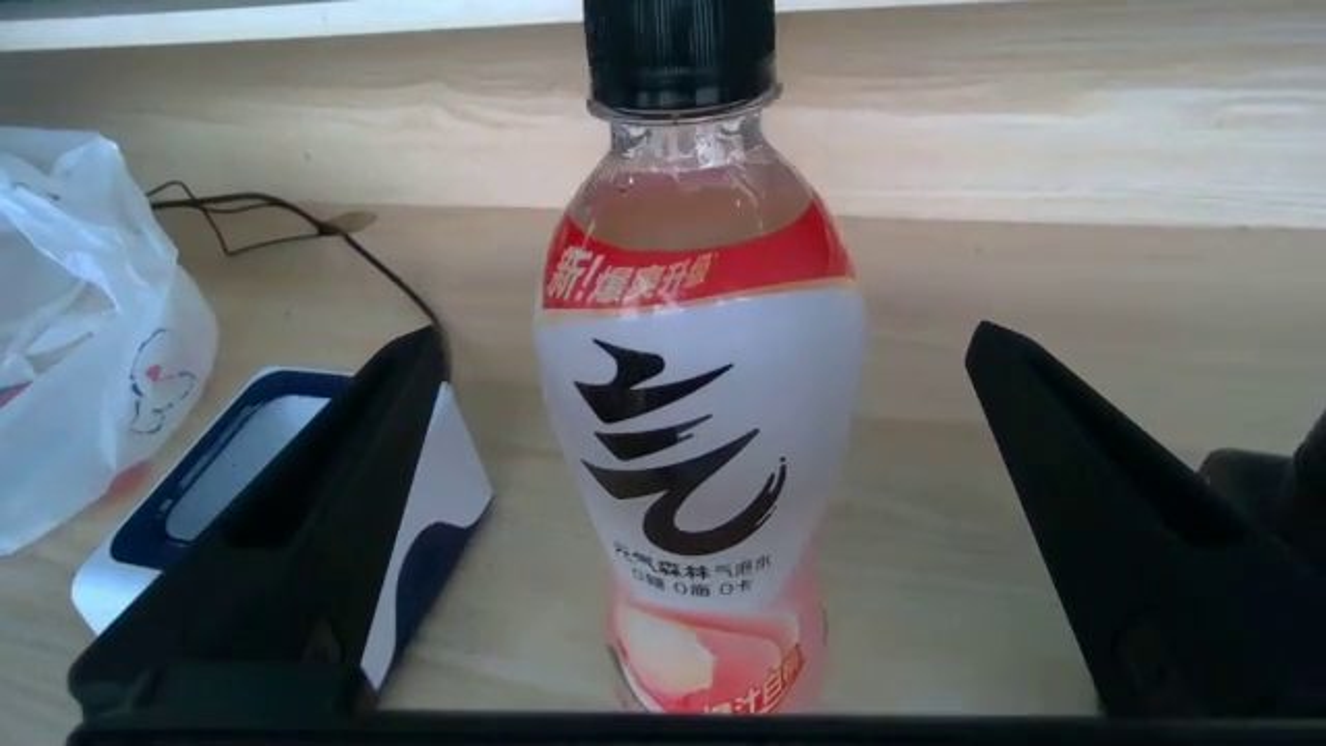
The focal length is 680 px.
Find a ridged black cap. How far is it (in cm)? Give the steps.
Position in the image: (680, 46)
Edge pixels: (587, 59), (773, 59)
Size in the image = 773 − 587 = 186 px
Actual size ≈ 2.9 cm
Distance = focal length × actual size / size in the image = 680 × 2.9 / 186 = 10.6 cm
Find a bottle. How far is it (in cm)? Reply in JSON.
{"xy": [695, 270], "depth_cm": 10.8}
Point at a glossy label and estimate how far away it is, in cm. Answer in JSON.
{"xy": [695, 477], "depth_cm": 12.2}
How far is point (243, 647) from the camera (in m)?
0.066
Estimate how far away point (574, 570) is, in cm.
24.6
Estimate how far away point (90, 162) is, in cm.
39.4
